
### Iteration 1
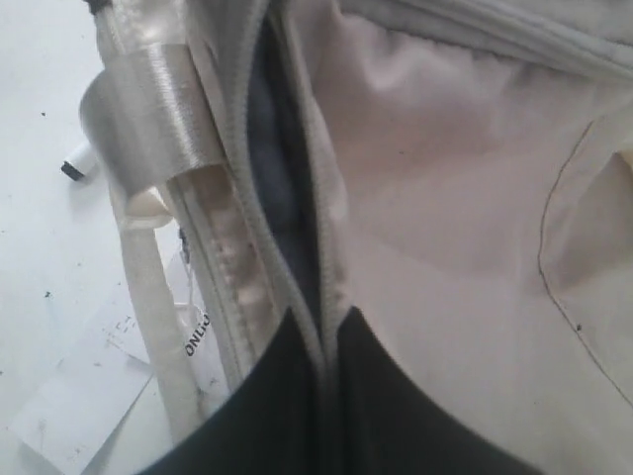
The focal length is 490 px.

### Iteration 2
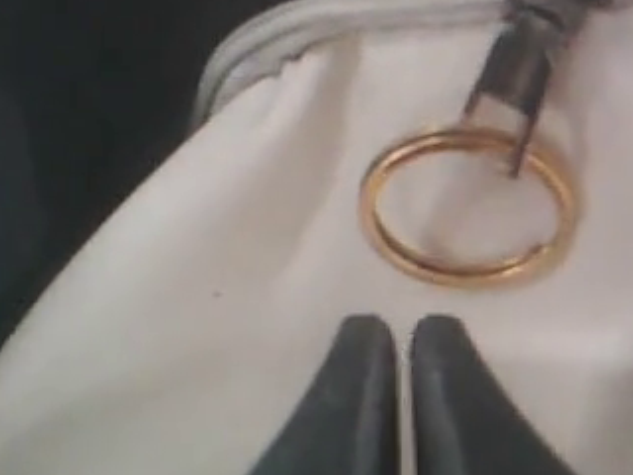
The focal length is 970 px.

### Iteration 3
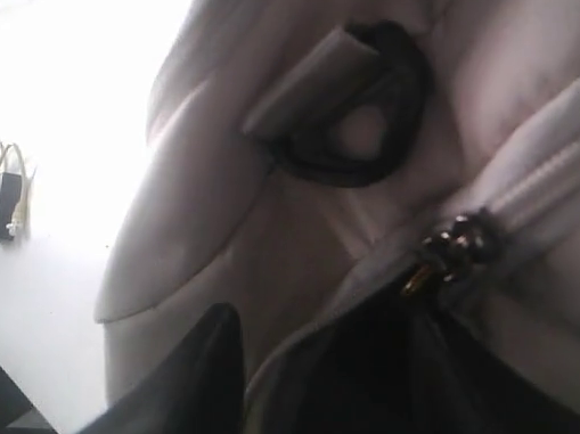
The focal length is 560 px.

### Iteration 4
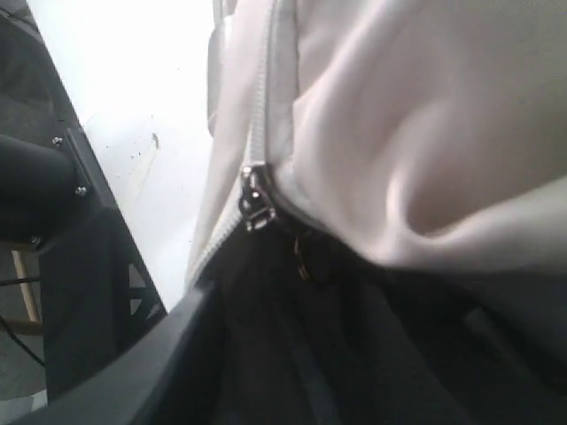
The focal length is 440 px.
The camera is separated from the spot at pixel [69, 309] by 17.8 inches.
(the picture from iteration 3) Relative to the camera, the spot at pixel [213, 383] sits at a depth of 3.8 inches.
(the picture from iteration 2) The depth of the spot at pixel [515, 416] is 3.7 inches.
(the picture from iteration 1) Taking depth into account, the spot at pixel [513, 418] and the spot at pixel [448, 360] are 1.9 inches apart.
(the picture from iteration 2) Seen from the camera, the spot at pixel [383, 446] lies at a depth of 3.8 inches.
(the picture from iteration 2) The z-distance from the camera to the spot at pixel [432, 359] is 4.1 inches.
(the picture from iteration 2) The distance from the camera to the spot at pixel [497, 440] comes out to 3.5 inches.
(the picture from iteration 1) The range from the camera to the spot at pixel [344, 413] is 3.1 inches.
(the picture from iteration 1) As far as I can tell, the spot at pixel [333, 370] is 3.5 inches from the camera.
